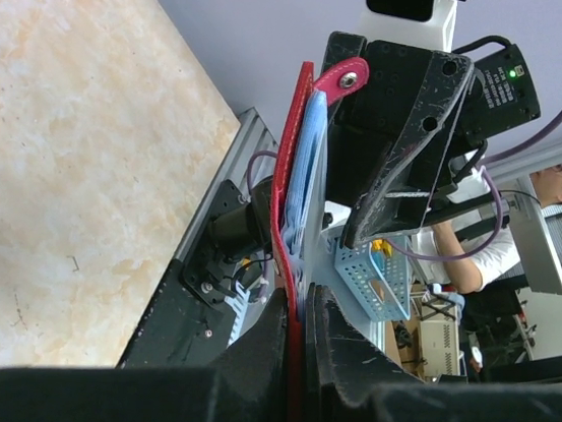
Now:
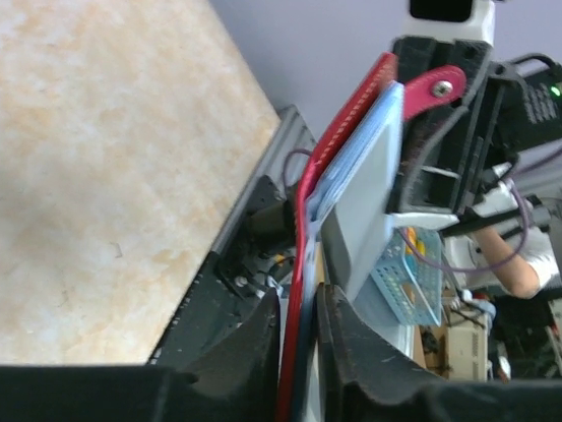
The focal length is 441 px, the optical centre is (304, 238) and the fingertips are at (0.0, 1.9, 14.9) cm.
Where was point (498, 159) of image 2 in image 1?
[464, 147]
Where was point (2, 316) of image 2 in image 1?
out of view
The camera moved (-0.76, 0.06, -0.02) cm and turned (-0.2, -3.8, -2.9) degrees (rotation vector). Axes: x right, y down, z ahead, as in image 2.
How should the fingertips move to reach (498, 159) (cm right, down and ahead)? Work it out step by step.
In image 1: (464, 147)
Lens distortion: small
With the camera's turn undone = (464, 147) rotated by (0.2, 3.8, 2.9) degrees = (503, 152)
Disparity in y = 152 - 159 = -7 px, too small to triangulate
Depth by eye: about 35.2 cm
Right of the camera = (x - centre x) * depth / focal length = (498 - 304) * 35.2 / 441 = 15.5 cm
Down from the camera = (y - centre y) * depth / focal length = (159 - 238) * 35.2 / 441 = -6.3 cm
Offset = (right, down, depth) - fingertips = (15.5, -6.3, 35.2) - (0.0, 1.9, 14.9) = (15.5, -8.2, 20.3) cm
Between the fingers? no
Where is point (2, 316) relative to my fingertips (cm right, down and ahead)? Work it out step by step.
In image 1: out of view, so can't triangulate
Depth by eye: about 30.1 cm
Right of the camera: about -20.9 cm
Down from the camera: about 5.4 cm
Offset = (right, down, depth) - fingertips = (-20.9, 5.4, 30.1) - (0.0, 1.9, 14.9) = (-20.9, 3.5, 15.2) cm
Between the fingers? no
